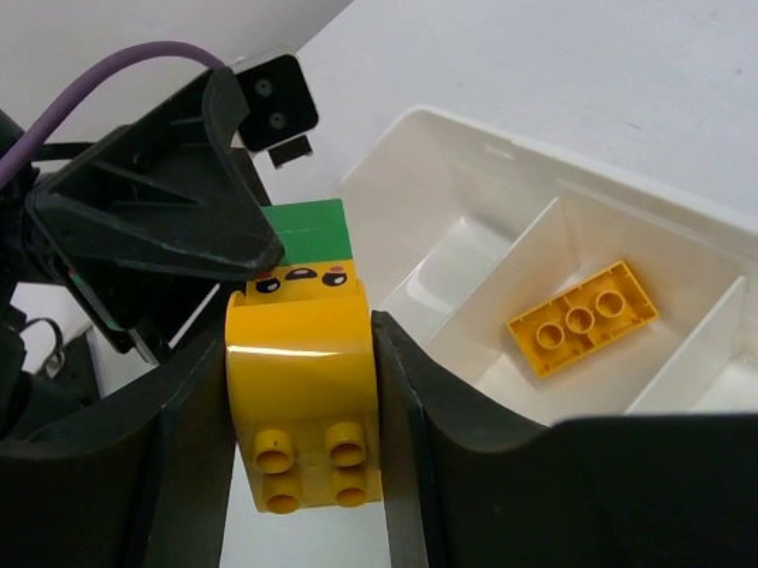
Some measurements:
**Question:** Coming at the yellow-orange lego near column 607, row 306 from the same side as the small yellow lego near column 299, row 337: is that the right or left in the camera image?
[A] right [B] left
**Answer:** B

**Question:** Which direction, right or left as seen in the image, should the small yellow lego near column 299, row 337 be nudged to get it closer to the yellow-orange lego near column 607, row 306?
[A] left [B] right
**Answer:** B

